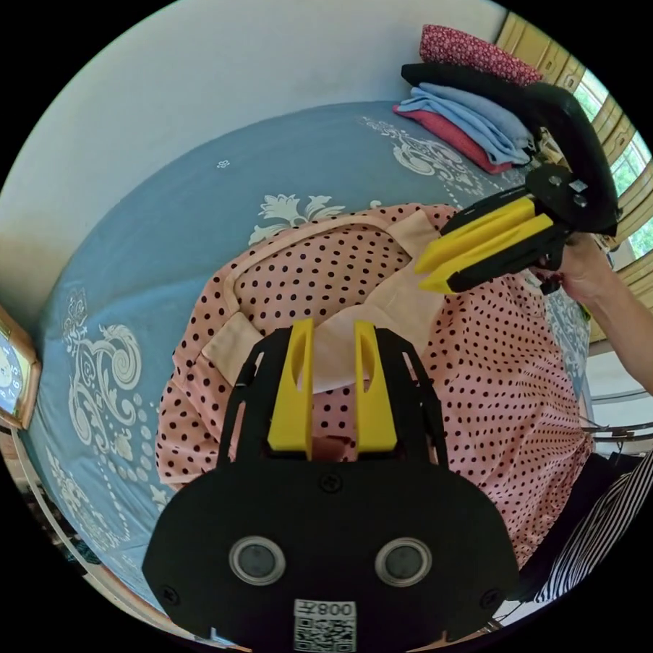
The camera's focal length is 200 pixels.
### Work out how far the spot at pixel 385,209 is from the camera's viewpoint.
Roughly 9 in.

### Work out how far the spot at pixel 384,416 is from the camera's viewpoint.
Roughly 3 in.

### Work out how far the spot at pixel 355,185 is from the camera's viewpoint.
Roughly 10 in.

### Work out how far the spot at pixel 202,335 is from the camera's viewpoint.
Roughly 7 in.

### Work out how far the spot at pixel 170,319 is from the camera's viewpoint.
Roughly 7 in.

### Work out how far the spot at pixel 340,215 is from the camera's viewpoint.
Roughly 9 in.

